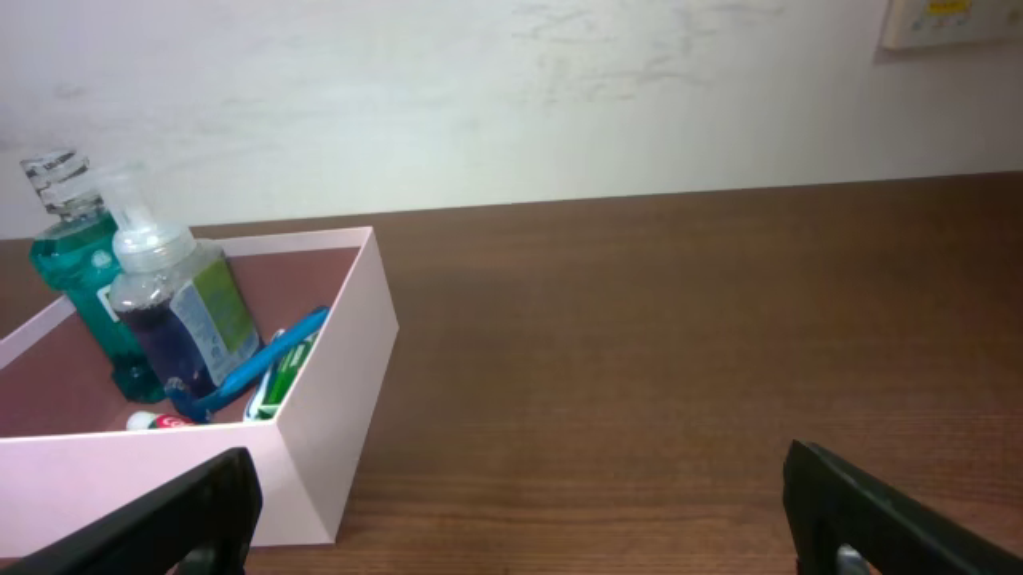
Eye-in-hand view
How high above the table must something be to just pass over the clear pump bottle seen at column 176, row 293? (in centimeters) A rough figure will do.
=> 16 cm
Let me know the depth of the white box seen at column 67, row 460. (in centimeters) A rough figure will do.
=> 23 cm
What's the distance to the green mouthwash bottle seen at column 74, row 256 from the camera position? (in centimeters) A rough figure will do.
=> 32 cm
